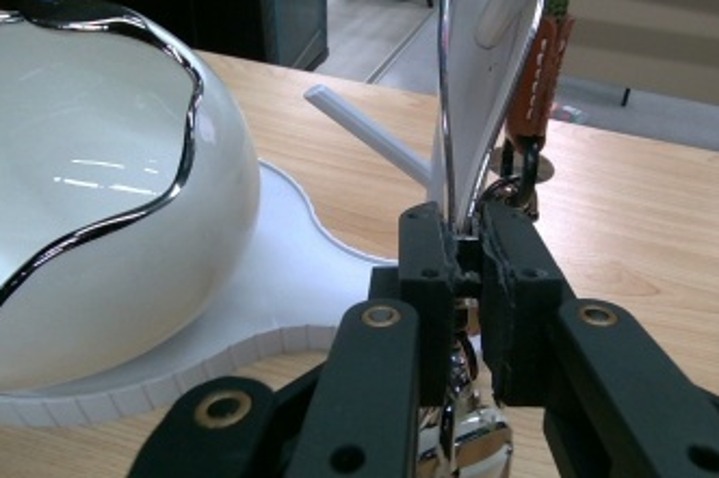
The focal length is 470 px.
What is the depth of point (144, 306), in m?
0.13
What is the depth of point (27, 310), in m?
0.11
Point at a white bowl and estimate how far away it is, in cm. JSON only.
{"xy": [111, 176], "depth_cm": 19.5}
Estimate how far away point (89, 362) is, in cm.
13.7
